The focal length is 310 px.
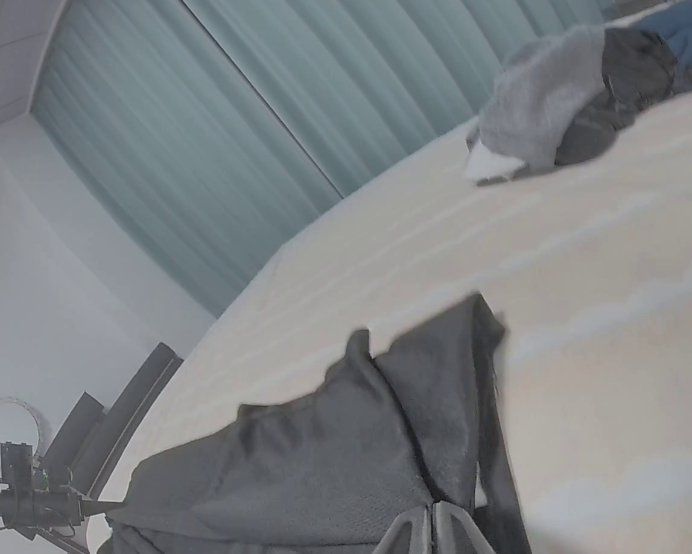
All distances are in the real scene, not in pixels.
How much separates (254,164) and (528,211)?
5.888ft

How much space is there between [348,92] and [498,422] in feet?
5.291

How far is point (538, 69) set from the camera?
237mm

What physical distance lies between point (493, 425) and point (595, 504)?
47 millimetres

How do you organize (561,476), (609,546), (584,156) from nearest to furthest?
(609,546)
(561,476)
(584,156)

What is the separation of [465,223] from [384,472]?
24.3 cm

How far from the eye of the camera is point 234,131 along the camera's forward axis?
5.611 feet

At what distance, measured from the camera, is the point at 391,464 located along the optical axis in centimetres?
10.3

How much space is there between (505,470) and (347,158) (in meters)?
1.656

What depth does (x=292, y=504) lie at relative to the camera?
121 mm

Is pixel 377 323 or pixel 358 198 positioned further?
pixel 358 198

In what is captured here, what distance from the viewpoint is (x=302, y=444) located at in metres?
0.160

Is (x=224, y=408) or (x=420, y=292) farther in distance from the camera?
(x=224, y=408)

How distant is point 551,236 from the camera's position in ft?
0.580

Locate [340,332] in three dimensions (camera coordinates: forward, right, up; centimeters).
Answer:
(28.1, -0.6, -4.9)

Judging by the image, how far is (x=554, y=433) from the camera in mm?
83

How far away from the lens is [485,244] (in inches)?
8.90

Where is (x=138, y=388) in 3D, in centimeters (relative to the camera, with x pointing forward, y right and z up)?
(192.1, -145.0, -66.6)

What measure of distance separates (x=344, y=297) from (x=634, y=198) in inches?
11.06

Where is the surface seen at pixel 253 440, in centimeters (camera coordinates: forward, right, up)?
(20.3, -7.0, -11.0)

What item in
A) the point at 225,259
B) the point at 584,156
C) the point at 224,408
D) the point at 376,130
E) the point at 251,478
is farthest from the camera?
the point at 225,259

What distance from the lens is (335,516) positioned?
10.3 cm

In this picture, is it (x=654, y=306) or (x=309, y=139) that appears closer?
(x=654, y=306)
